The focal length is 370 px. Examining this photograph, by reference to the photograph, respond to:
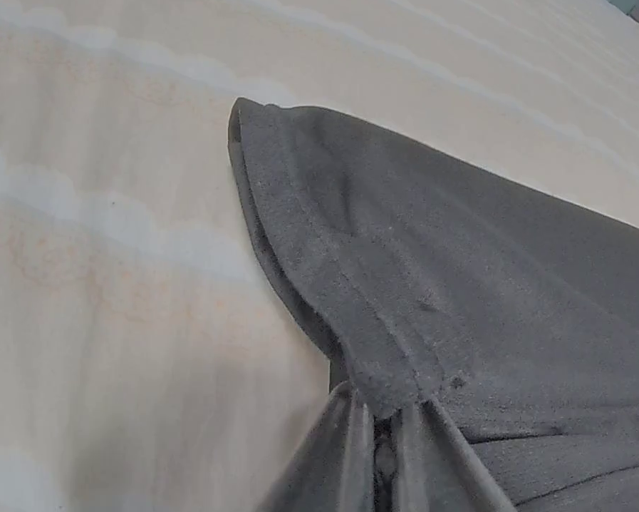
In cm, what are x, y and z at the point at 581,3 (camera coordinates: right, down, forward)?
(54.0, -52.4, 53.6)

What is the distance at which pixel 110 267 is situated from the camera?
0.102m

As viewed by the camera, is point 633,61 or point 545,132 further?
point 633,61

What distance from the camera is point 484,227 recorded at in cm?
14.1

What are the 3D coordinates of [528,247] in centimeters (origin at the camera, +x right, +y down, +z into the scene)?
(8.9, -0.2, 14.3)

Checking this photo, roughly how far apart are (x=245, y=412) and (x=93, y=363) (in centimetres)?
4.1

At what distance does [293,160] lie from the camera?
0.127 m

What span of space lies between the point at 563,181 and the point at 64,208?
9.41 inches

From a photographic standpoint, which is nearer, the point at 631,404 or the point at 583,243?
the point at 631,404

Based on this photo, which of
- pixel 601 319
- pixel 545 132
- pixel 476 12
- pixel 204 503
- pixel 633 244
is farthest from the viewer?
pixel 476 12

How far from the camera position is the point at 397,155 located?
5.72 inches

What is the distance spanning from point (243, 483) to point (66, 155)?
0.112m

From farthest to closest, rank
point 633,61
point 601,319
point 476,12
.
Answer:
point 633,61, point 476,12, point 601,319

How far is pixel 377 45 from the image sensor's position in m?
0.190

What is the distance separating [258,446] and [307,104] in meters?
0.130

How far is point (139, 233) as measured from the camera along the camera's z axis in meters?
0.108

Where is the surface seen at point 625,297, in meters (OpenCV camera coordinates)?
(0.153, 0.027, 0.150)

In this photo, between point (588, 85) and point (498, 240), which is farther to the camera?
point (588, 85)

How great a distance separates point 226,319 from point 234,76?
103 millimetres

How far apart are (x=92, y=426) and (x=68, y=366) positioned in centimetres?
1.6

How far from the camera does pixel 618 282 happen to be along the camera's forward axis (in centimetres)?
15.2

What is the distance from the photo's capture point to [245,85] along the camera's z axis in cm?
14.8

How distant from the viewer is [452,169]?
0.502 ft
